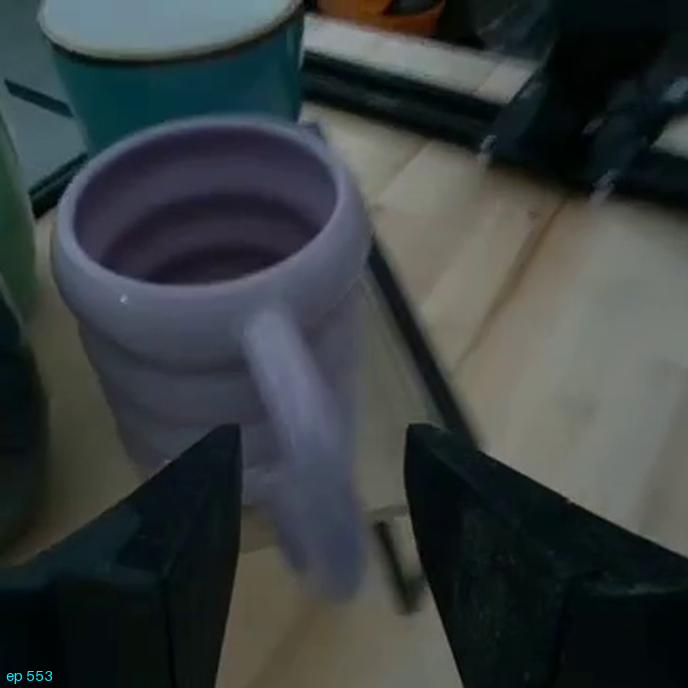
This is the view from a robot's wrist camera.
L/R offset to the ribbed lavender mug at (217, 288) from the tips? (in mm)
left: 24 mm

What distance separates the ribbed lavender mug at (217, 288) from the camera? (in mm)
about 143 mm

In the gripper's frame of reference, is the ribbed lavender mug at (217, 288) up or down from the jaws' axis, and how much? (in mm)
up: 20 mm

